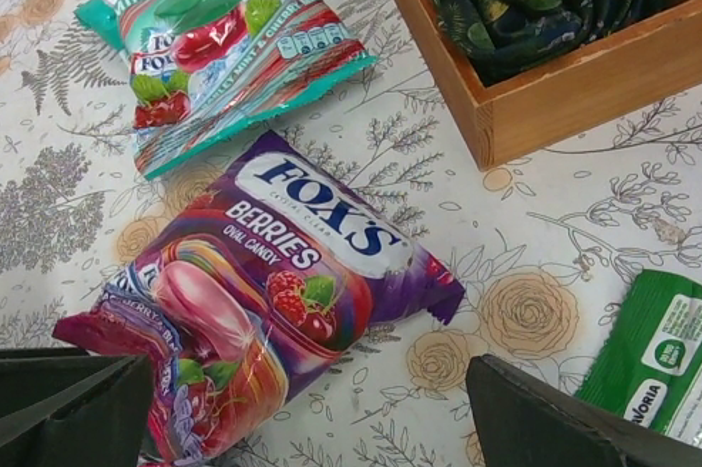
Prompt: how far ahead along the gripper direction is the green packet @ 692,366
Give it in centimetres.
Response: 2.2 centimeters

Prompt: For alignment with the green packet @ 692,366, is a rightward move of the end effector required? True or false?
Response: true

